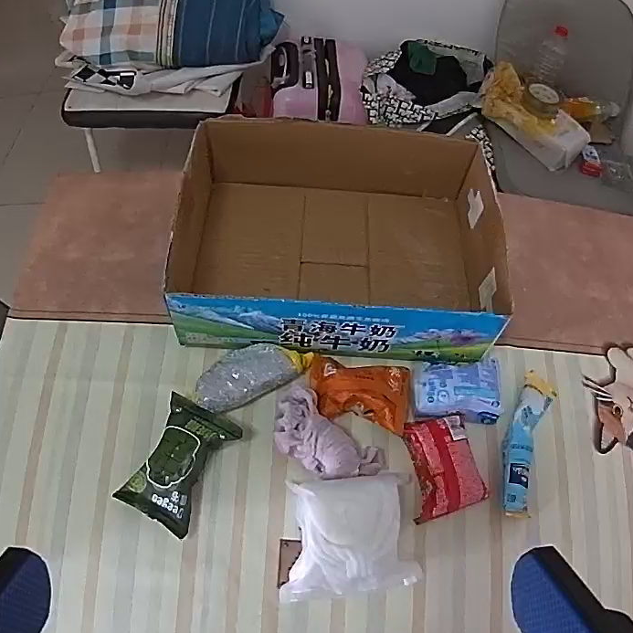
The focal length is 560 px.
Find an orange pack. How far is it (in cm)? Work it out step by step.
Pixel: (362, 390)
Edge pixels: (311, 388), (409, 402)
Size in the image = √((409 - 311)² + (402 - 388)²) = 99 px
Real size ≈ 10.2 cm
Distance from the camera = focal length × real size / size in the image = 560 × 10.2 / 99 = 57.7 cm
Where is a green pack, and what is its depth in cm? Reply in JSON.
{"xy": [177, 465], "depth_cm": 51.1}
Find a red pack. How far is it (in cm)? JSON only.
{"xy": [445, 469], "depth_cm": 52.5}
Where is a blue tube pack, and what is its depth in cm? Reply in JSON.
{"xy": [523, 446], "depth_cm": 54.8}
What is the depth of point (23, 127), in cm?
177.8
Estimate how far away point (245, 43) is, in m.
1.12
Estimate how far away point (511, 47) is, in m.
1.11
